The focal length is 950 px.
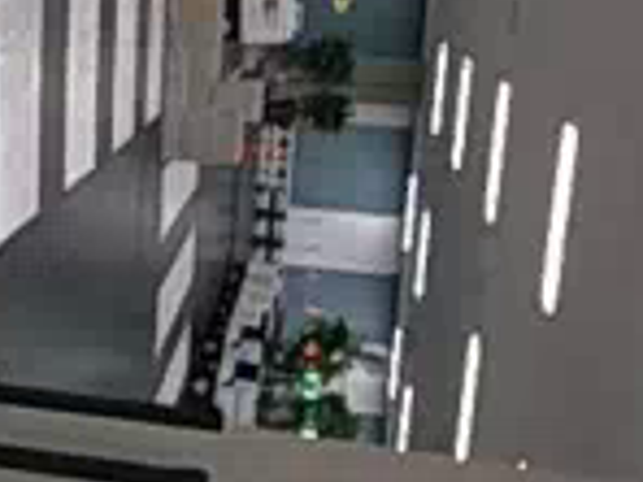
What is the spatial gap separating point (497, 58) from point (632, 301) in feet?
14.730

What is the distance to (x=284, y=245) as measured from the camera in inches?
552.25

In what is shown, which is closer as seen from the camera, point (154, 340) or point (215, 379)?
point (154, 340)

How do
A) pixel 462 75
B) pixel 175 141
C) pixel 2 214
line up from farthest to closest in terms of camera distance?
pixel 462 75 → pixel 175 141 → pixel 2 214

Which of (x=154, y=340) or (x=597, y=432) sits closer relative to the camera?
(x=597, y=432)

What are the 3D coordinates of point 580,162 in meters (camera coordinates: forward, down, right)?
(6.331, -0.505, 1.541)

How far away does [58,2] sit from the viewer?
3697mm

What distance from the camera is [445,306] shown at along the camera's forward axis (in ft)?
35.454

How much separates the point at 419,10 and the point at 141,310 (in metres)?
8.216

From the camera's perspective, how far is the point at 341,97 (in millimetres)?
13554

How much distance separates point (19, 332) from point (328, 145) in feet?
33.904

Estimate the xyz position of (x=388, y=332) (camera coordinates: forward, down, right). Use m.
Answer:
(14.262, 1.278, 0.866)

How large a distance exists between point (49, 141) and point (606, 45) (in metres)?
3.561

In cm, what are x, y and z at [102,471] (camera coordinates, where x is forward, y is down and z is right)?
(242.0, 59.3, -56.4)

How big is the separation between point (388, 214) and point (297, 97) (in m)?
2.104

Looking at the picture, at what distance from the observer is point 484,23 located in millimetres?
9956

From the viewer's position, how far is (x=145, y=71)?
572.0 centimetres

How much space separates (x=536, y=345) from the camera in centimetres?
700.9

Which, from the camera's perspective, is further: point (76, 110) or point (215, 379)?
point (215, 379)

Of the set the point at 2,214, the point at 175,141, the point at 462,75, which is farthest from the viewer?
the point at 462,75

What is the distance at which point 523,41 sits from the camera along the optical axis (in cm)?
820.1

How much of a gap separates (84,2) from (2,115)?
116.4 centimetres

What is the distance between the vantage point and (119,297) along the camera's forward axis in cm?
570.0
